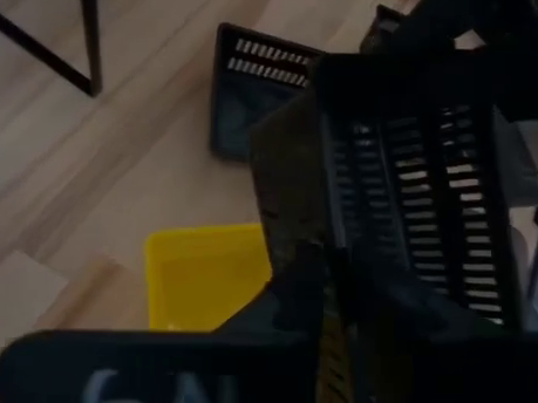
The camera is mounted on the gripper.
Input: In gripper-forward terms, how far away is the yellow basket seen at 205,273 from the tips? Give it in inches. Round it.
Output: about 7 inches
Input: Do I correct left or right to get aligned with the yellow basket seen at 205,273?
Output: left
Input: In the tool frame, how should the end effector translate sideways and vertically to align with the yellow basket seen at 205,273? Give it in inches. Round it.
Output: 4 inches left, 4 inches down
